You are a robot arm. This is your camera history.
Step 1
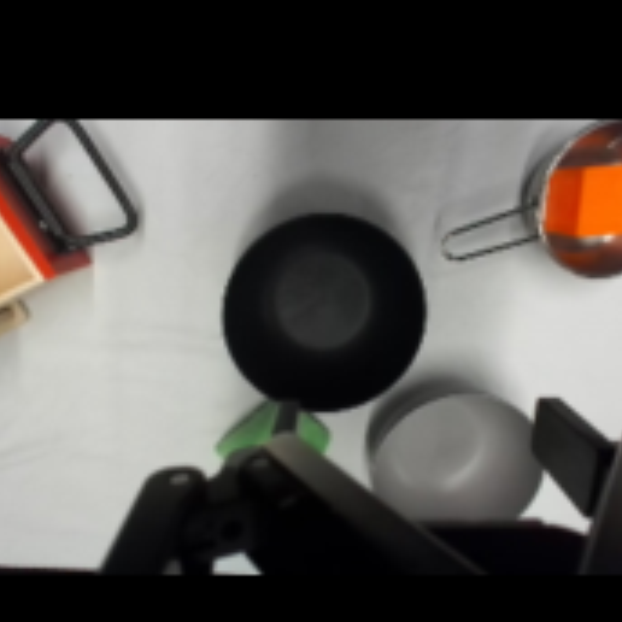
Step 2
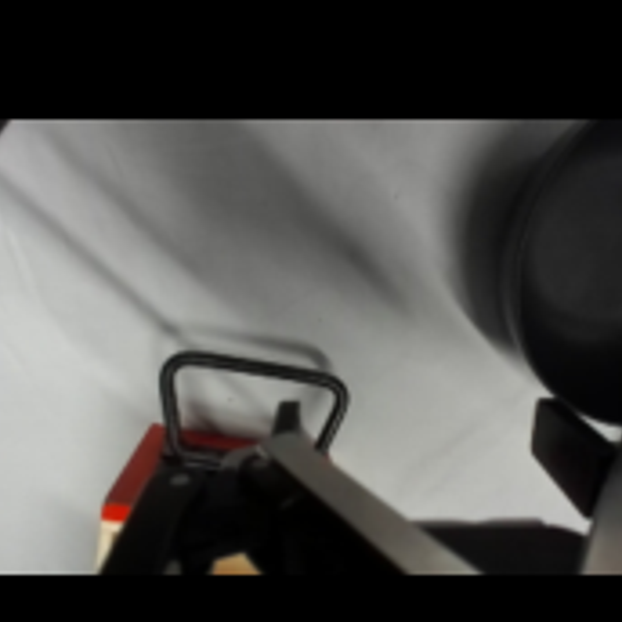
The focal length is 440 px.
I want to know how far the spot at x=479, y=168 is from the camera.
9.6 inches
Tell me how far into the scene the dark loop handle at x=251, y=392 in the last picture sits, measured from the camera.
10.8 inches
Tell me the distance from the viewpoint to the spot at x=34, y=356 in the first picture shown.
17.3 inches
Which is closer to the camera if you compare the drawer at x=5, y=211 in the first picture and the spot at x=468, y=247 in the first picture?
the drawer at x=5, y=211 in the first picture
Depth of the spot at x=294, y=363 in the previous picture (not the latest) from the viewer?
17.1 inches
